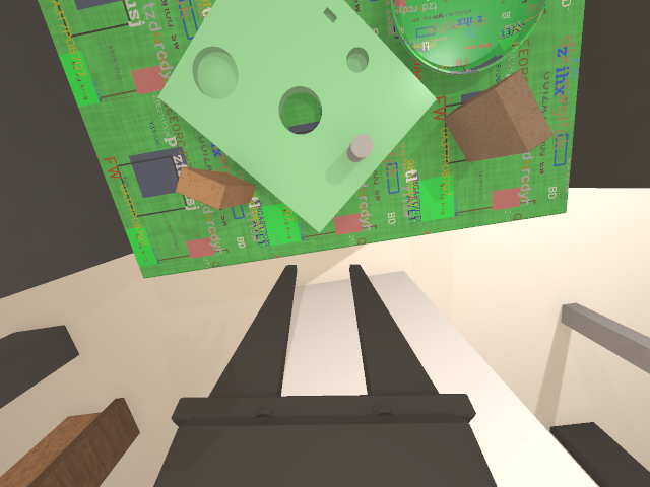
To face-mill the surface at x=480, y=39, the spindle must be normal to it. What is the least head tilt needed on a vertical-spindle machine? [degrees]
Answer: 0 degrees
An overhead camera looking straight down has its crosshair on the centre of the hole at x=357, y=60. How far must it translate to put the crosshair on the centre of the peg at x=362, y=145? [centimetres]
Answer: 8.3 cm
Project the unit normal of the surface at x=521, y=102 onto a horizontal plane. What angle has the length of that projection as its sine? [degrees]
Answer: 0 degrees
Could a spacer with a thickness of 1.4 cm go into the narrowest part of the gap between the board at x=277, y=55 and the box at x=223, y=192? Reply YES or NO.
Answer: NO
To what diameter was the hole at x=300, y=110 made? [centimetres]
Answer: 4.4 cm
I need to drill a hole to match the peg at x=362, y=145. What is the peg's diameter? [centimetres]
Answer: 1.9 cm
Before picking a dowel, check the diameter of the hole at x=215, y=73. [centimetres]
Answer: 4.5 cm
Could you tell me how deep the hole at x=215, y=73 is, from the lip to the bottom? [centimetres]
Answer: 0.9 cm
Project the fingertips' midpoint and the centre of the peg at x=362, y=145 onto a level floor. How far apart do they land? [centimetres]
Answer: 8.6 cm
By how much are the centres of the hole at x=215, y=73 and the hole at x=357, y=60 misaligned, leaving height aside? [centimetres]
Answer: 13.7 cm
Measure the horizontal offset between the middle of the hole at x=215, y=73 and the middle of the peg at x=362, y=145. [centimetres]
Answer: 15.6 cm
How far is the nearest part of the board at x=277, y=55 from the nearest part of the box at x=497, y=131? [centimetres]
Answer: 2.0 cm
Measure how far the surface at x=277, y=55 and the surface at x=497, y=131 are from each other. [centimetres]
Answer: 20.8 cm
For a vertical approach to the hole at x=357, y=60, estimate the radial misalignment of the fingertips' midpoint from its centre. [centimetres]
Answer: 16.6 cm
